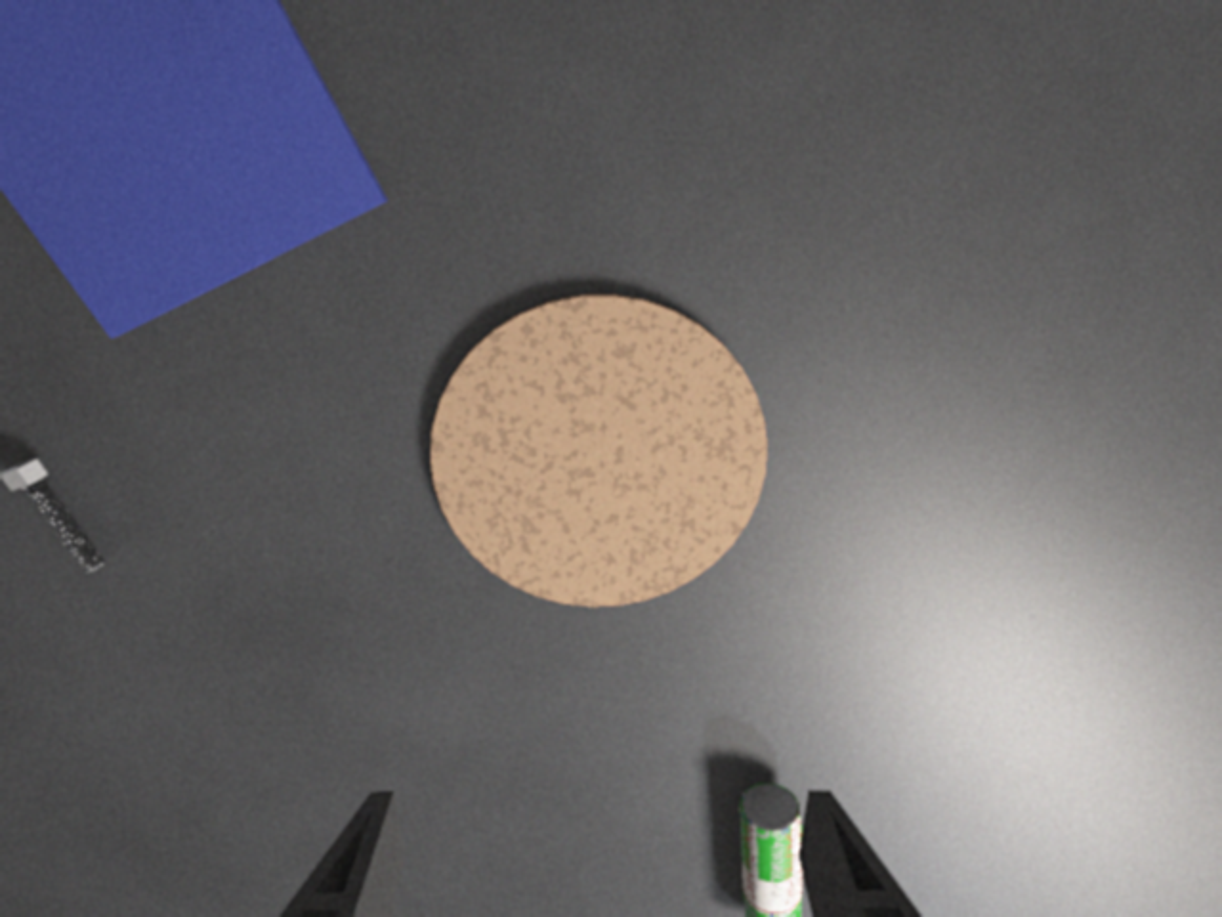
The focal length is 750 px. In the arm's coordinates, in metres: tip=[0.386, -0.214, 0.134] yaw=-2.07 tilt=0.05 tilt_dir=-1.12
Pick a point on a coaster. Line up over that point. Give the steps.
Coaster: pixel (598, 449)
Going straight down, the gripper lands at: (591, 503)
Offset right in the image ≈ 0.002 m
Offset up in the image ≈ 0.017 m
Image right, in the arm's axes = (cos(yaw), sin(yaw)) = (cos(-2.07), sin(-2.07)) = (-0.479, -0.878)
Image up, in the arm's axes = (-sin(yaw), cos(yaw)) = (0.878, -0.479)
Move = offset right · image right + offset up · image up = 0.002 · (-0.479, -0.878) + 0.017 · (0.878, -0.479) = (0.014, -0.010) m
New position = tip + move = (0.386, -0.214) + (0.014, -0.010) = (0.400, -0.224) m
Distance to move = √(0.014² + (-0.010)²) = 0.017 m
Lined up already (within 0.02 m)? 0.017 < 0.02, so yes
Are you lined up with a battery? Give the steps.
Battery: pixel (770, 851)
Going straight down, the gripper lands at: (591, 503)
Offset right in the image ≈ 0.061 m
Offset up in the image ≈ -0.127 m
Image right, in the arm's axes = (cos(yaw), sin(yaw)) = (cos(-2.07), sin(-2.07)) = (-0.479, -0.878)
Image up, in the arm's axes = (-sin(yaw), cos(yaw)) = (0.878, -0.479)
Move = offset right · image right + offset up · image up = 0.061 · (-0.479, -0.878) + (-0.127) · (0.878, -0.479) = (-0.141, 0.007) m
New position = tip + move = (0.386, -0.214) + (-0.141, 0.007) = (0.245, -0.207) m
Distance to move = √((-0.141)² + 0.007²) = 0.141 m
Lined up (within 0.02 m)? 0.141 ≥ 0.02, so no
